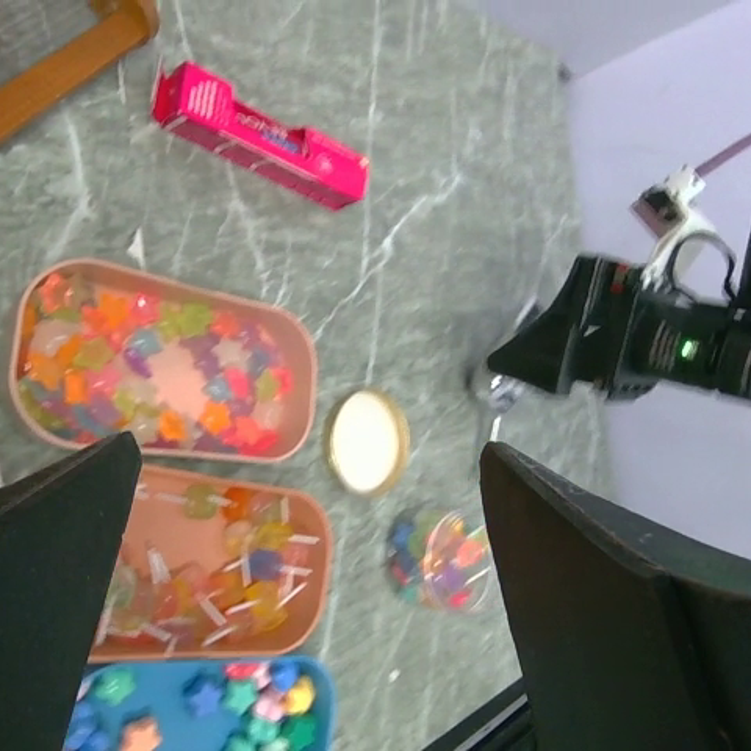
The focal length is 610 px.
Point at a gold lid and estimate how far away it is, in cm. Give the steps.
Location: (343, 468)
Edge pixels: (367, 388), (367, 495)
Apparent span = 495 - 388 = 107 px
Real span ~ 8.7 cm
Depth = focal length * real span / apparent span = 610 * 8.7 / 107 = 49.6 cm
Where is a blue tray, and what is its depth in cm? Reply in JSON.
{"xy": [163, 681], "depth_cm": 36.7}
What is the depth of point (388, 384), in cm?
52.6
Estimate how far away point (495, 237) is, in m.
0.652
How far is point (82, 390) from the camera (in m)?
0.337
